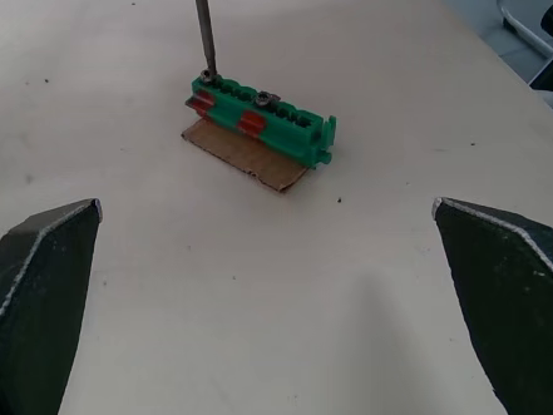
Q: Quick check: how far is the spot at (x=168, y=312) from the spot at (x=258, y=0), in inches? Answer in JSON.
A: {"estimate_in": 5.6}
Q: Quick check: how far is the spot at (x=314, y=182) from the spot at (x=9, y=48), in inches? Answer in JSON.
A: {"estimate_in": 5.2}
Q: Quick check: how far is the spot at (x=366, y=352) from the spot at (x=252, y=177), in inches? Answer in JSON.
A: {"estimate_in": 2.3}
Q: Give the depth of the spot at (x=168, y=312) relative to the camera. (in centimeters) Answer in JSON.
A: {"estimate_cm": 12.1}
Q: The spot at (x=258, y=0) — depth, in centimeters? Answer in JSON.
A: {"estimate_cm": 20.5}
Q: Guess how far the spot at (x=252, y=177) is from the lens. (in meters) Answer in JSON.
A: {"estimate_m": 0.148}
